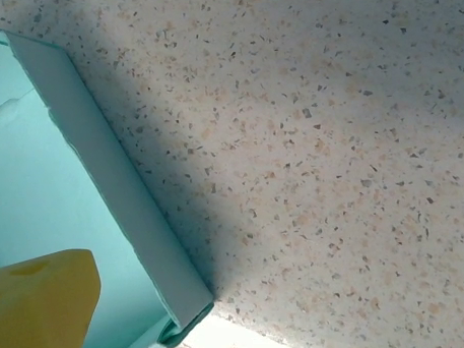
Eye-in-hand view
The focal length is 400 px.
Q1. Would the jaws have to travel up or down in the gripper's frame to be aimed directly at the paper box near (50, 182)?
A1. down

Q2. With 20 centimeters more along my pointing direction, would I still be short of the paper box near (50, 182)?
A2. nope

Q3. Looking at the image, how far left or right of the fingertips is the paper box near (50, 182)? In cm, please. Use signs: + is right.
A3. -12.5

